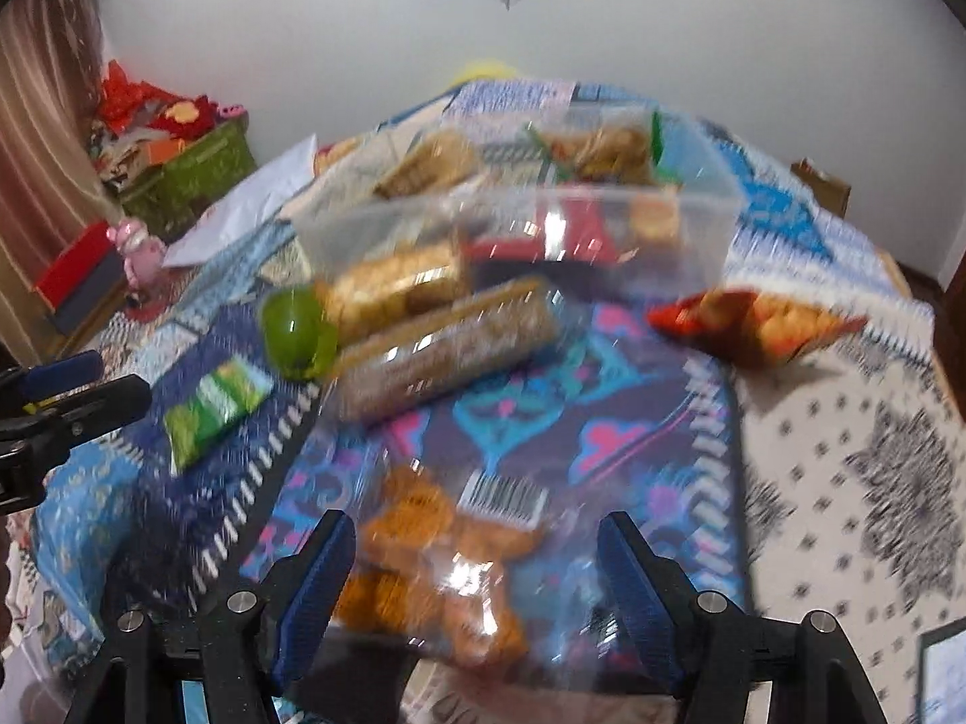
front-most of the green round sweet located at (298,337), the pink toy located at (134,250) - The green round sweet.
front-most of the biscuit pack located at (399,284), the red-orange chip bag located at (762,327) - The red-orange chip bag.
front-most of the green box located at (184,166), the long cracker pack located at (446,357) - The long cracker pack.
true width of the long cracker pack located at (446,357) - 3.7 cm.
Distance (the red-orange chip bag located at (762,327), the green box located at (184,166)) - 163.1 cm.
